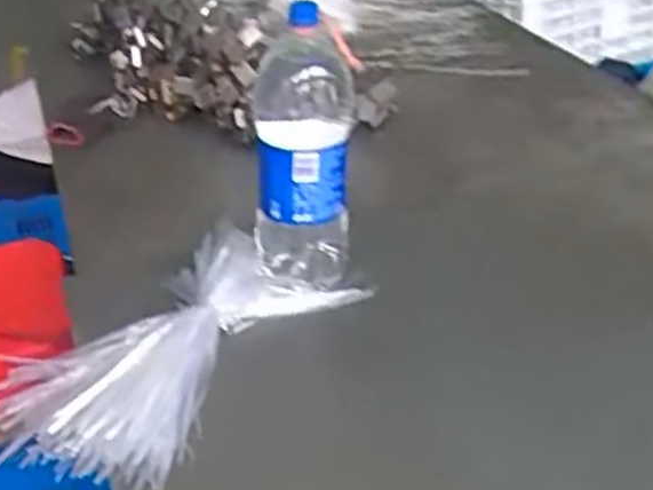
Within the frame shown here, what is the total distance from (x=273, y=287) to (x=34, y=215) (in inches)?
45.77

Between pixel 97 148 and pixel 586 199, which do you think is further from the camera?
pixel 97 148

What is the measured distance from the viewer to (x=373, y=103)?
4.431 ft

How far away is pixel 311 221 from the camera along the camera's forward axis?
92.2 centimetres

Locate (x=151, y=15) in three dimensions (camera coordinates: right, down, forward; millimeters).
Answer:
(-308, -403, 1474)

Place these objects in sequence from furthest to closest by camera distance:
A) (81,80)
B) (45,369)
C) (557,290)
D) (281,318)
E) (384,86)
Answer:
1. (81,80)
2. (384,86)
3. (557,290)
4. (281,318)
5. (45,369)

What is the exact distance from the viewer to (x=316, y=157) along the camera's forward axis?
0.874m

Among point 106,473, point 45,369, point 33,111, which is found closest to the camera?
point 106,473

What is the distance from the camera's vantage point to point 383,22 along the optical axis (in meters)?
1.692

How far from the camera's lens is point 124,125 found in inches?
57.41

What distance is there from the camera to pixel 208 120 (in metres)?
1.357

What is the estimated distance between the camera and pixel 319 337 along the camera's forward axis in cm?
96.4

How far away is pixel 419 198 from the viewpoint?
1170 millimetres

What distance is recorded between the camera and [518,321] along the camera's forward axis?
1.053m

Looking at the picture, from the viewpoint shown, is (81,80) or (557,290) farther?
(81,80)

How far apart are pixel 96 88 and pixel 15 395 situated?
90.3 centimetres

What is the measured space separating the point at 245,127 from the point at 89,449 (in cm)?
66.9

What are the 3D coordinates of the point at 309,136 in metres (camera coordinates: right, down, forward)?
(-0.019, -0.117, 0.914)

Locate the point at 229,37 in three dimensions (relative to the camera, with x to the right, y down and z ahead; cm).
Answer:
(-15.2, -32.4, 131.9)

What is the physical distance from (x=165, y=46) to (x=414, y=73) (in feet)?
1.605

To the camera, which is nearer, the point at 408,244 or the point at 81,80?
the point at 408,244

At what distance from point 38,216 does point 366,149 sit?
1002 millimetres

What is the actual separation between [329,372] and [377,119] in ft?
1.810
